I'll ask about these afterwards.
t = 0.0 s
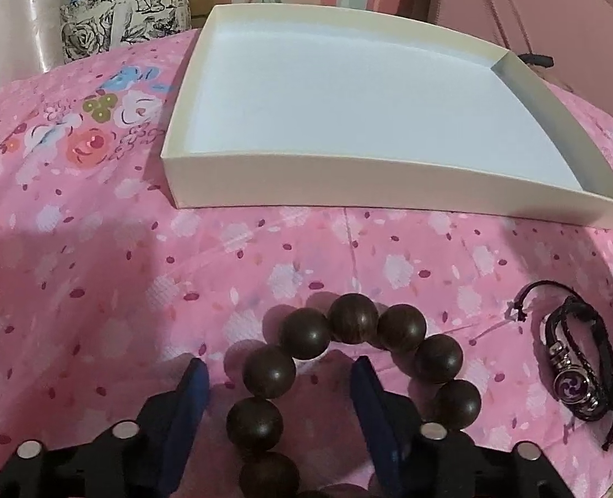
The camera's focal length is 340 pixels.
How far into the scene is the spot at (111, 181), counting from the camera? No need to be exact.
16 cm
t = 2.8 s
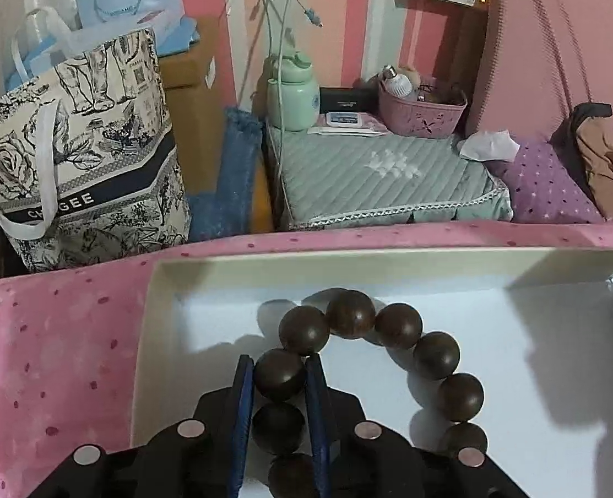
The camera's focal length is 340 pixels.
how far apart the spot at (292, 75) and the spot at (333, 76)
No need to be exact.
14 cm
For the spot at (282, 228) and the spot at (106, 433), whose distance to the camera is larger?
The spot at (282, 228)
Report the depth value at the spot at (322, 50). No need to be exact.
66 cm
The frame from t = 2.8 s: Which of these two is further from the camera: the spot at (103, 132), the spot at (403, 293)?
The spot at (103, 132)
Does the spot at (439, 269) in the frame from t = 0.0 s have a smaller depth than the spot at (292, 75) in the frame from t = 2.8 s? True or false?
True
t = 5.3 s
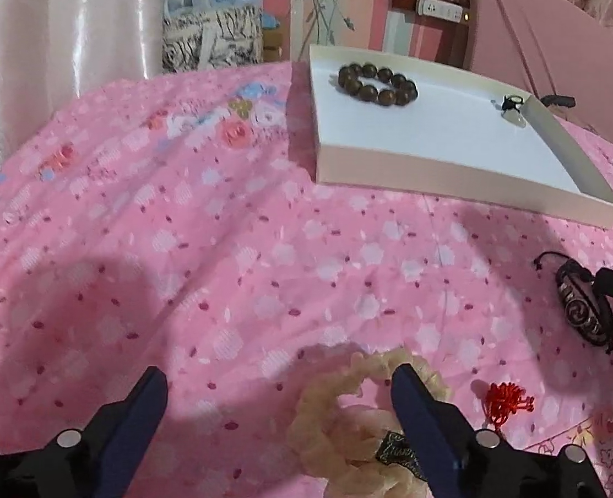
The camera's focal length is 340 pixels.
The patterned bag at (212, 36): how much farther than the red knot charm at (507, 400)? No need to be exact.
37 cm
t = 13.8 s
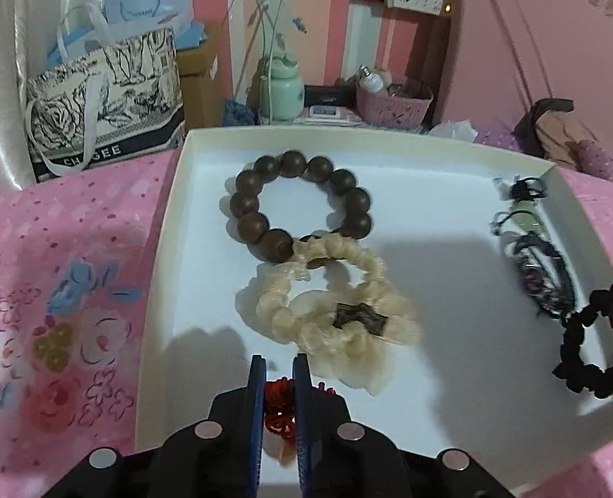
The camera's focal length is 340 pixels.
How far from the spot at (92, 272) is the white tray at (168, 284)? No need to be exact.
5 cm
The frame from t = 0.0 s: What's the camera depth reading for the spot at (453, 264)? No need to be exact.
16 cm
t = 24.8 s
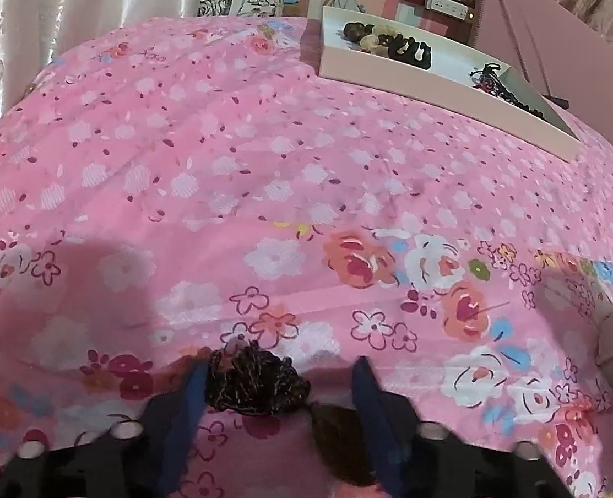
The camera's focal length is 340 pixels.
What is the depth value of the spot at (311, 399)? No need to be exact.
12 cm
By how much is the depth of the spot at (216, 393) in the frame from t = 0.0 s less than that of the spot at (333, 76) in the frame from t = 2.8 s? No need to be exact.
60 cm
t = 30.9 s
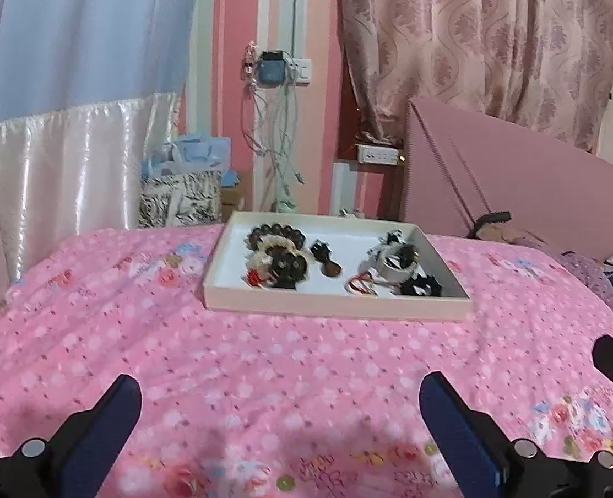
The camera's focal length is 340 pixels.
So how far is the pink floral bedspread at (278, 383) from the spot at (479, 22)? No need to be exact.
137 cm
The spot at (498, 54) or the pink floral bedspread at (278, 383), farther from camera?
The spot at (498, 54)
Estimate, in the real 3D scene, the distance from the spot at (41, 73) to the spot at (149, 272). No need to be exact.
37 cm
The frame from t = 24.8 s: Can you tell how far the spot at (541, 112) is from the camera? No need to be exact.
38 cm
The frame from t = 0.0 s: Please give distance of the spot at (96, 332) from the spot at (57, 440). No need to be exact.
5 cm
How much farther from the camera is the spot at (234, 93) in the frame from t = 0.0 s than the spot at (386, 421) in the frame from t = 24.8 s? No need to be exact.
14 cm
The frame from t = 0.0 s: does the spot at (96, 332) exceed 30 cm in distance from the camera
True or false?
False
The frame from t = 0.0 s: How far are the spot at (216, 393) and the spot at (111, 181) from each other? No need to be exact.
12 cm
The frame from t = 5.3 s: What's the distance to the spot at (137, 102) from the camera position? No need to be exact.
31 cm
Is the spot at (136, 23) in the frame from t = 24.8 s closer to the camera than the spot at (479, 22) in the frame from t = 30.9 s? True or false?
True
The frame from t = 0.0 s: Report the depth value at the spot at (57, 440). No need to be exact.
9 cm
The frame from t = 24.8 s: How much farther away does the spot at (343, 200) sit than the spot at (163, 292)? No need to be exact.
5 cm
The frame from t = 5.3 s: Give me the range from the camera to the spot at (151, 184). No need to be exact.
20 cm
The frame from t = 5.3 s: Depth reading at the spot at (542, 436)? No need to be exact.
13 cm
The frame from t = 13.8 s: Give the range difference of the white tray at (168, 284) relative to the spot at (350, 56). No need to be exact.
-64 cm
